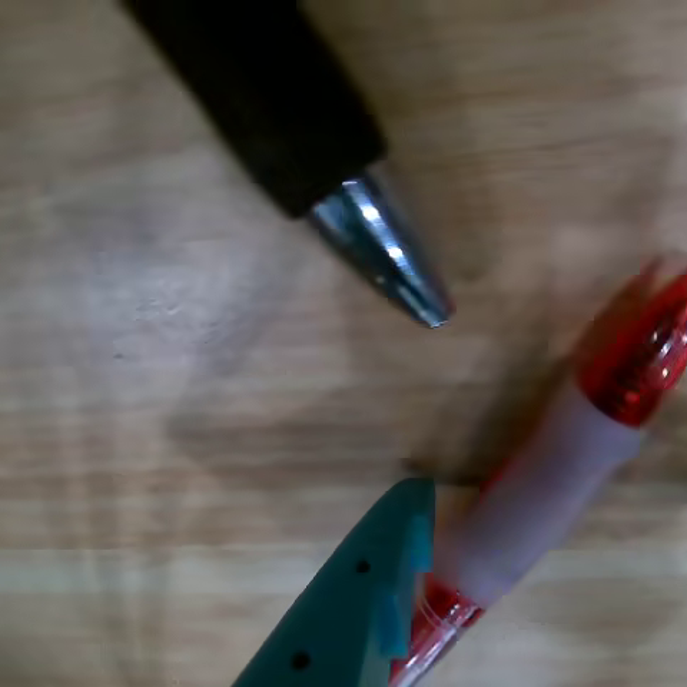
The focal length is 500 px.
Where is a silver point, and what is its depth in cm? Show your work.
Location: (378, 244)
Edges: (335, 192), (443, 323)
Apparent size = √((443 − 335)² + (323 − 192)²) = 170 px
Actual size ≈ 3.4 cm
Depth = focal length × actual size ÷ apparent size = 500 × 3.4 ÷ 170 = 10.0 cm
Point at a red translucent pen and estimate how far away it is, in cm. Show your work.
Location: (641, 351)
Edges: (516, 452), (588, 504)
Apparent size = √((588 − 516)² + (504 − 452)²) = 89 px
Actual size ≈ 1.9 cm
Depth = focal length × actual size ÷ apparent size = 500 × 1.9 ÷ 89 = 10.7 cm
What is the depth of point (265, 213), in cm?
11.0
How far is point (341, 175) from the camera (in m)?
0.090
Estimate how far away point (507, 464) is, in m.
0.115
